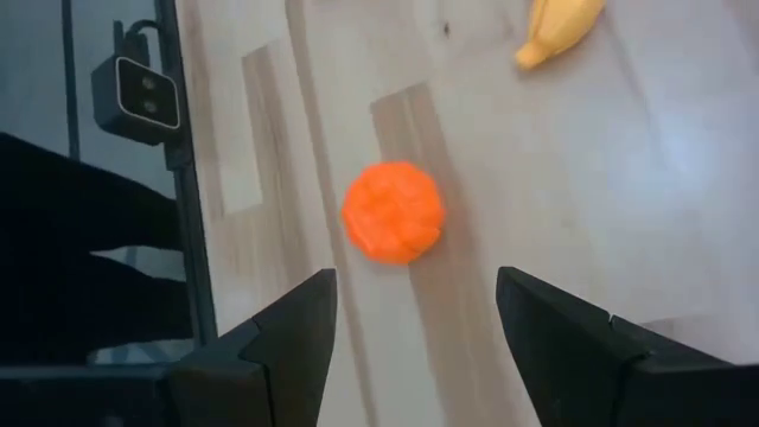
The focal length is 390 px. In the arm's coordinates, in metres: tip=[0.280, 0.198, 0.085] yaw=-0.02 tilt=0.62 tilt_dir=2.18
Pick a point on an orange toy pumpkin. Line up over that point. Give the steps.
Orange toy pumpkin: at (394, 214)
Going straight down, the gripper lands at: (475, 275)
Offset right in the picture ~ -0.032 m
Offset up in the picture ~ 0.028 m
Picture right, in the arm's axes = (cos(yaw), sin(yaw)) = (cos(-0.02), sin(-0.02)) = (1.000, -0.020)
Picture up, in the arm's axes = (-sin(yaw), cos(yaw)) = (0.020, 1.000)
Move = offset right * picture right + offset up * picture up = -0.032 * (1.000, -0.020) + 0.028 * (0.020, 1.000) = (-0.031, 0.029) m
Target = tip + move = (0.280, 0.198) + (-0.031, 0.029) = (0.249, 0.227) m
Length of the move = sqrt((-0.031)**2 + 0.029**2) = 0.042 m
Lined up to begin with (within 0.02 m)? 0.042 >= 0.02, so no
